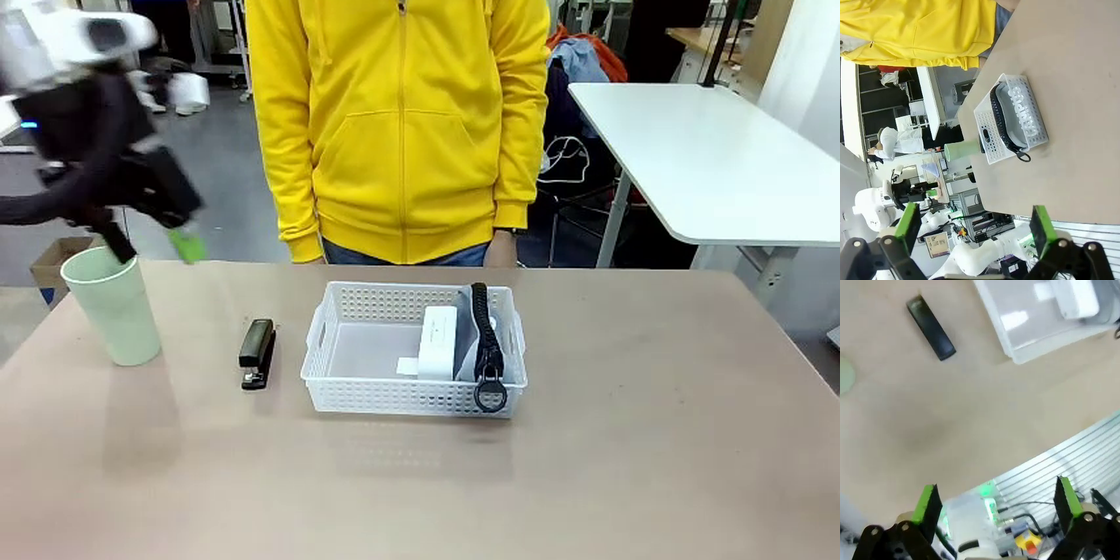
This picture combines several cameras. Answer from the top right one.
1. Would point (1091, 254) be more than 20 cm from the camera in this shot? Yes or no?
No.
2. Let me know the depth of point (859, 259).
Depth: 7.9 cm.
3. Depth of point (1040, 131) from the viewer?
Maybe 50.7 cm.
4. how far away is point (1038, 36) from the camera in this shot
It's roughly 46.7 cm from the lens.
